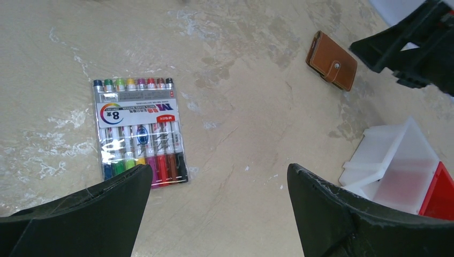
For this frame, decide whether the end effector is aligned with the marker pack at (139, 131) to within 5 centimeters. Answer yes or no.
no

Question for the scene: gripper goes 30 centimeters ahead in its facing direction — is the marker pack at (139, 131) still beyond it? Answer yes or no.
no

